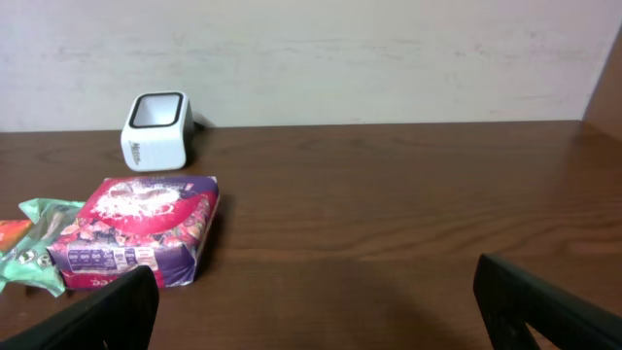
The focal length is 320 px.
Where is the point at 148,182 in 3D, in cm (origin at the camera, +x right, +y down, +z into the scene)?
(-17.1, 0.9, 33.5)

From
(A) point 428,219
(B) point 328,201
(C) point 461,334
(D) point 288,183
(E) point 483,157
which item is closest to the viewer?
(C) point 461,334

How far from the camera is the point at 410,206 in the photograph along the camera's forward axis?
0.391m

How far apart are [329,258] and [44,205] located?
1.011 feet

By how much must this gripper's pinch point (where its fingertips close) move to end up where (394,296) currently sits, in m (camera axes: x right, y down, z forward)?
(0.077, 0.075, 0.187)

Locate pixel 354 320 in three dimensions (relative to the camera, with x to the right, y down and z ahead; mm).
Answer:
(39, 122, 262)

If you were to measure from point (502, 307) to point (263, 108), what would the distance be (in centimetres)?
55.5

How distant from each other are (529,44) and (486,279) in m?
0.623

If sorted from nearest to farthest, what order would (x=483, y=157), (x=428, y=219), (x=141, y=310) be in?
1. (x=141, y=310)
2. (x=428, y=219)
3. (x=483, y=157)

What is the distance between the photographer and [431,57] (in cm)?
55.4

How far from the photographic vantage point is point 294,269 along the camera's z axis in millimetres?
310

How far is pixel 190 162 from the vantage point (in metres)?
0.496

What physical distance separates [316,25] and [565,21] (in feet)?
1.384

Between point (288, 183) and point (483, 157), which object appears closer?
point (288, 183)

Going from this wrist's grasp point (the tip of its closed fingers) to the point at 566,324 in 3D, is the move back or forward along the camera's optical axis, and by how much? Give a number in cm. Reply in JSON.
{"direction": "back", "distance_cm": 3.3}

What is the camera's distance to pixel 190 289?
0.293m

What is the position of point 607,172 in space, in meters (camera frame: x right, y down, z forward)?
(0.433, -0.002, 0.451)

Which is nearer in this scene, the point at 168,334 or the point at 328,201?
the point at 168,334

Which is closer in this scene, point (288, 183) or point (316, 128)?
point (288, 183)

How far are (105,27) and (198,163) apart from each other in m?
0.285

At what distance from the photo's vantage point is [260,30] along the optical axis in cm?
52.8

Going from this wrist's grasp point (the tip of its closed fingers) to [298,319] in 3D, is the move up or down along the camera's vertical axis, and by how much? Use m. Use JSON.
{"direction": "down", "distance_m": 0.088}

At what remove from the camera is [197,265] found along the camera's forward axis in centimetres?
29.5

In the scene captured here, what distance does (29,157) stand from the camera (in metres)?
0.521

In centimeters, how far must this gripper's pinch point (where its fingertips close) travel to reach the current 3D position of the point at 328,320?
19.0

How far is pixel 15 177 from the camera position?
468 millimetres

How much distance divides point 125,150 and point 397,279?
402mm
